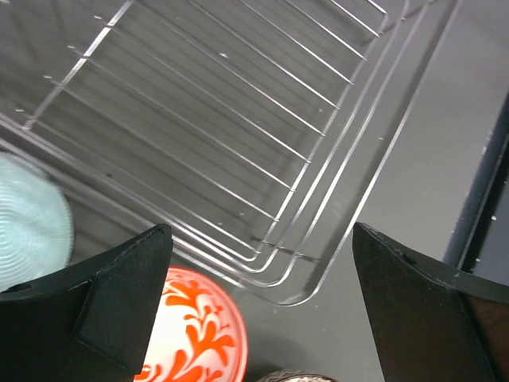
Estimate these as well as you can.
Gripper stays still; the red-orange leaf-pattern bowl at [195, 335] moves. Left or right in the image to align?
Right

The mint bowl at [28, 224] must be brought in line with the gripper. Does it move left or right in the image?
Right

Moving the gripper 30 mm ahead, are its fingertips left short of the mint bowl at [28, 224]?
Yep

